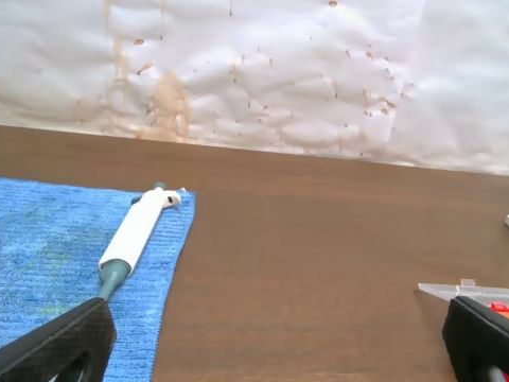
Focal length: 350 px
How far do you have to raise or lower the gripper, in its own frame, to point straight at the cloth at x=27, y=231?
The gripper should go 4.8 in down.

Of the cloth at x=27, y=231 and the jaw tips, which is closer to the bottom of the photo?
The jaw tips are nearer the bottom of the photo than the cloth at x=27, y=231.

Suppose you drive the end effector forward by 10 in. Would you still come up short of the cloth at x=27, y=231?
No

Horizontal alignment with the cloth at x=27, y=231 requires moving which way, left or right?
Should be left.

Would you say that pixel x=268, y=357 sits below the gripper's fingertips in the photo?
Yes.

